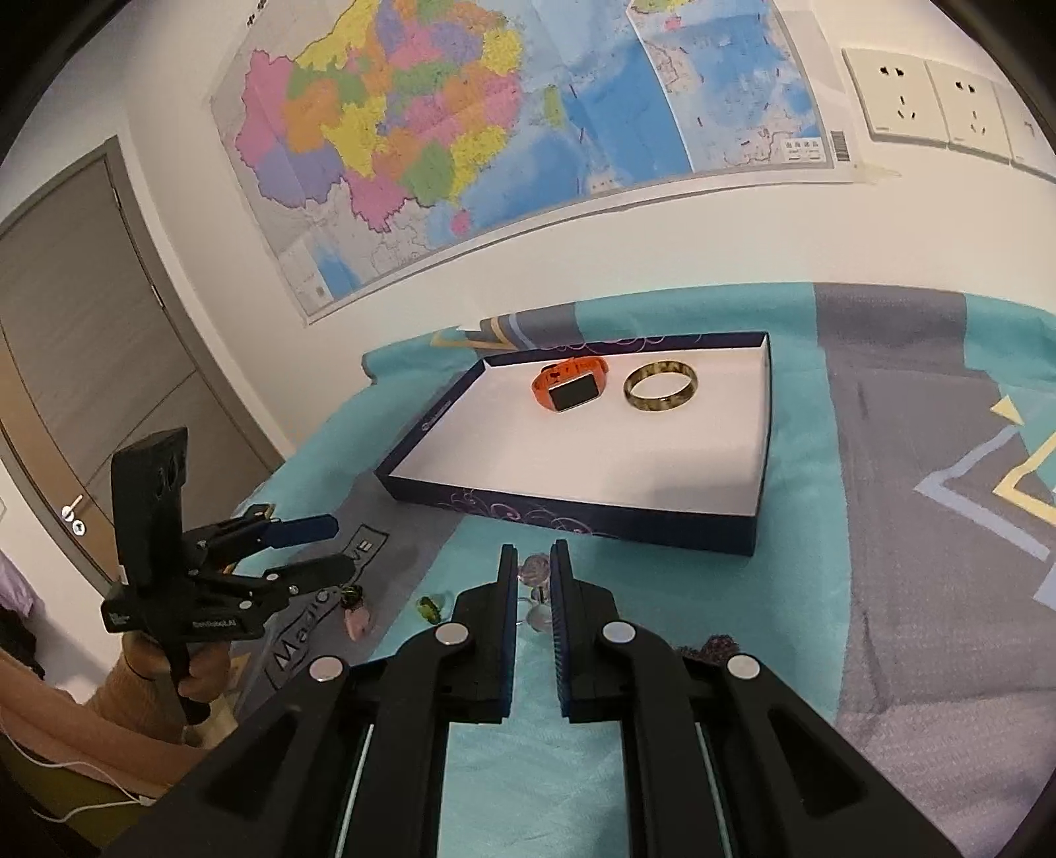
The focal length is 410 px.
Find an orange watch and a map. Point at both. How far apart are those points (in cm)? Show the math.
Orange watch: pixel (569, 383), depth: about 33.1 cm
Map: pixel (387, 132), depth: about 36.2 cm
Gap in the image plane: about 40.6 cm
Depth gap = 36.2 - 33.1 = 3.1 cm
Distance = sqrt(gap in the image plane^2 + depth gap^2) = sqrt(40.6^2 + 3.1^2) = 40.7 cm
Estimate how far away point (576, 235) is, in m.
0.379
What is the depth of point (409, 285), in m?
0.538
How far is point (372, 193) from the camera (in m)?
0.444
